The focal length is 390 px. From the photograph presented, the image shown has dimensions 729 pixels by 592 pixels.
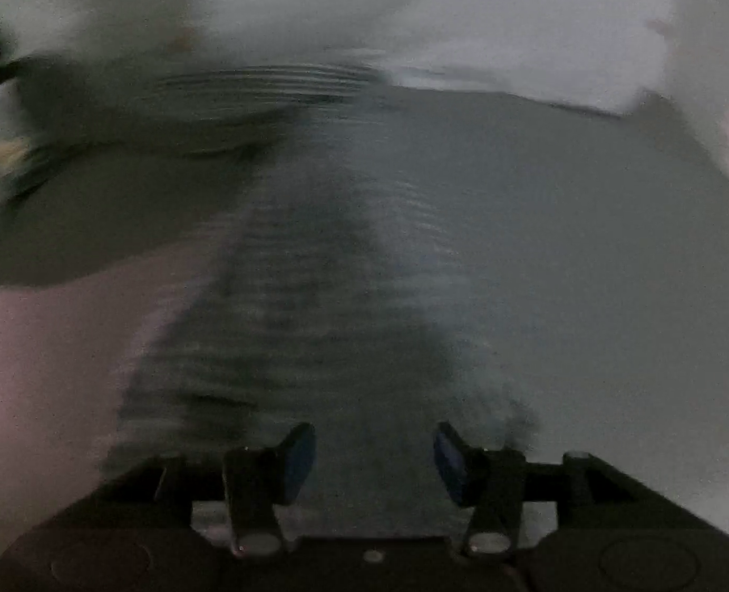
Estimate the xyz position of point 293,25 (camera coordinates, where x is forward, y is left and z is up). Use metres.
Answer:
(0.463, 0.105, 0.395)

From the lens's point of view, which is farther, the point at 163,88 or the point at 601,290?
the point at 163,88

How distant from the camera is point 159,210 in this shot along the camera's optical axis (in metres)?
0.486

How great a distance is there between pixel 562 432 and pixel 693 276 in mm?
337

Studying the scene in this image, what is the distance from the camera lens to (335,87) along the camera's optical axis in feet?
1.856

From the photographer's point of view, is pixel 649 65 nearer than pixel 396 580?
No

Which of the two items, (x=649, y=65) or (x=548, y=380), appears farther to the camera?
(x=649, y=65)

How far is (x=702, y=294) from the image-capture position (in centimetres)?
35.7

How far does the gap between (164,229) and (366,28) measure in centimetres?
40.1

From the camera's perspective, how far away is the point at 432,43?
50.9 centimetres

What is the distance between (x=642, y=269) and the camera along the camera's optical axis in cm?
38.4

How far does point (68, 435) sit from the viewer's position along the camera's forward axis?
262mm

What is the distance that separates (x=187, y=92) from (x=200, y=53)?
7.2cm

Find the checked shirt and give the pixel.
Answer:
[316,311]

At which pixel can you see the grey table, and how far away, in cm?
[606,284], 36.6 cm

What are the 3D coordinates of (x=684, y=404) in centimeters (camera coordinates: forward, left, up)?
(26.1, -29.5, -9.2)

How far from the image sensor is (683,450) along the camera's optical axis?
0.231 m

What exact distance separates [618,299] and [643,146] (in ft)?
1.605

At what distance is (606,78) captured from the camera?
531 millimetres
